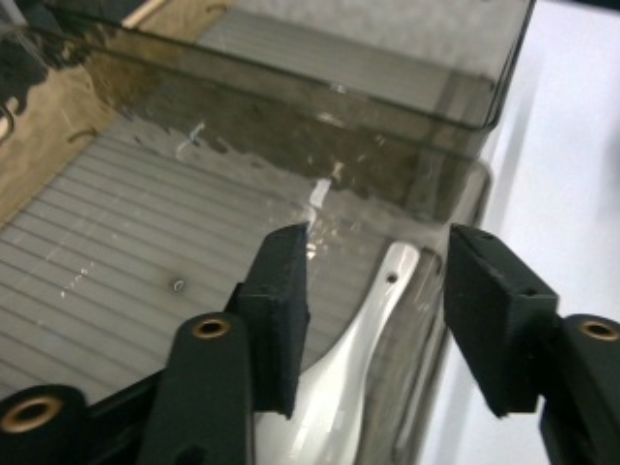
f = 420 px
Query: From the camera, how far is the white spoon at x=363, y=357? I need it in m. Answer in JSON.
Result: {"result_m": 0.194}
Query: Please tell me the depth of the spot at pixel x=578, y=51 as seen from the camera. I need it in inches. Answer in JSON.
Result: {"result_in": 13.2}
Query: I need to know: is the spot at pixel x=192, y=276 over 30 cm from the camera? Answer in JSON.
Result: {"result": false}
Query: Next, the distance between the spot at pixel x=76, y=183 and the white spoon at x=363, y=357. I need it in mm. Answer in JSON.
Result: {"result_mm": 206}
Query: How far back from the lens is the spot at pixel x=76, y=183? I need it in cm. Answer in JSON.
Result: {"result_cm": 27.1}
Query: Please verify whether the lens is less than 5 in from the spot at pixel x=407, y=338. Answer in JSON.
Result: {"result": false}
